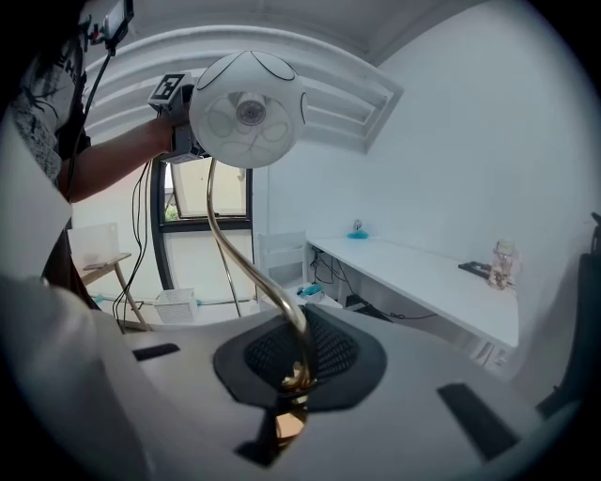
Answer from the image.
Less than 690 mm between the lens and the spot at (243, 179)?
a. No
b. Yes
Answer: a. No
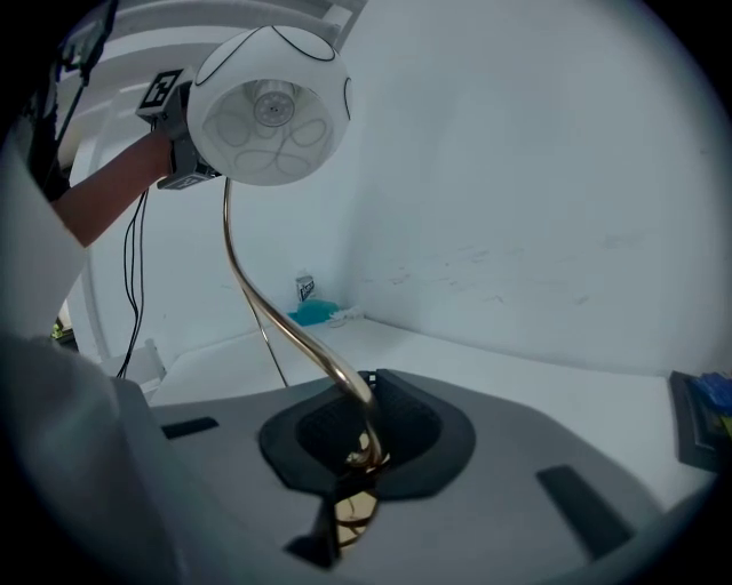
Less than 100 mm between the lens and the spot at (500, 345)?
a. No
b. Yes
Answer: a. No
